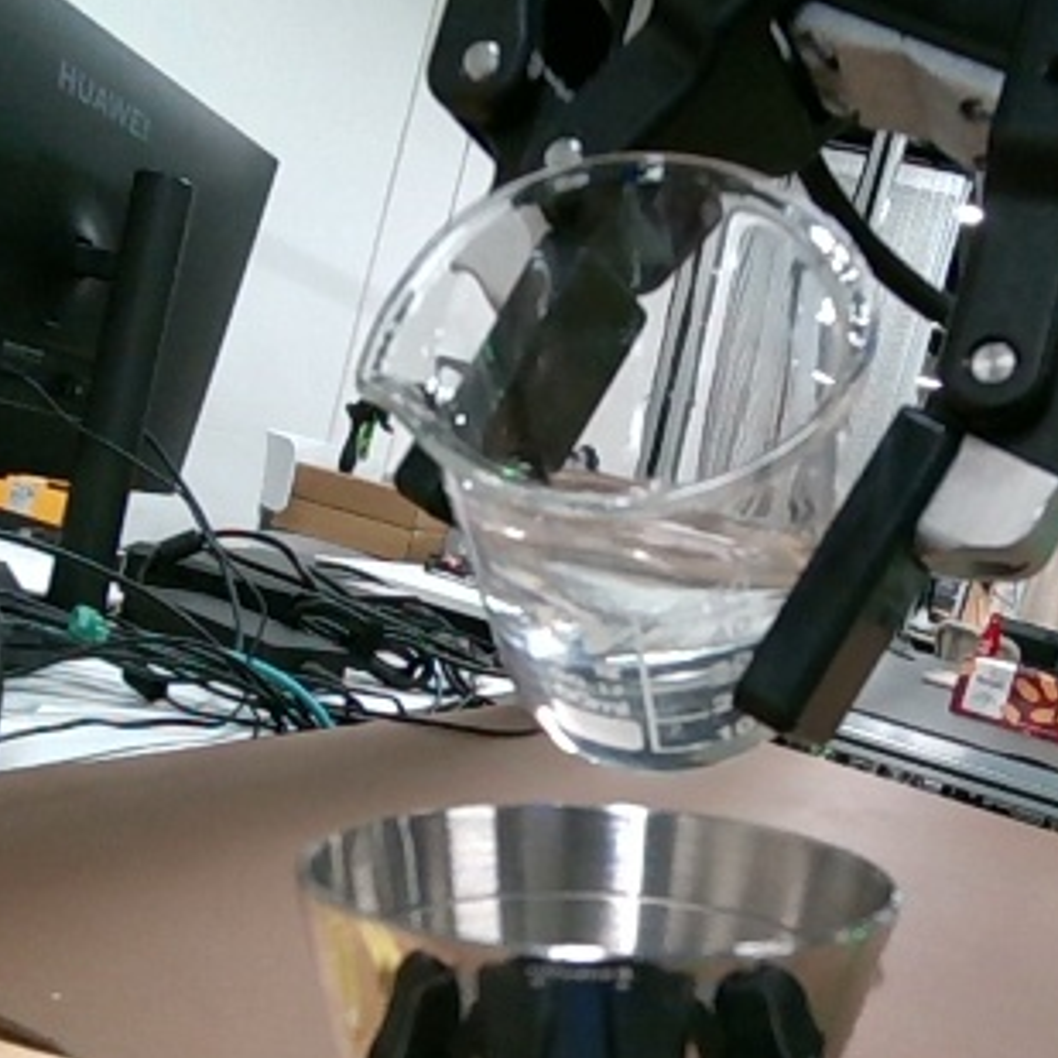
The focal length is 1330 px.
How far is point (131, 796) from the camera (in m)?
0.607
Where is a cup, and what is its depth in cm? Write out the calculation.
Location: (621, 357)
Edges: (533, 177), (766, 627)
Size in the image = √((766 − 533)² + (627 − 177)²) = 507 px
Physical size ≈ 6.4 cm
Depth = focal length × physical size / size in the image = 1330 × 6.4 / 507 = 16.8 cm
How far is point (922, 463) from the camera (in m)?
0.160
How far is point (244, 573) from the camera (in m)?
1.138
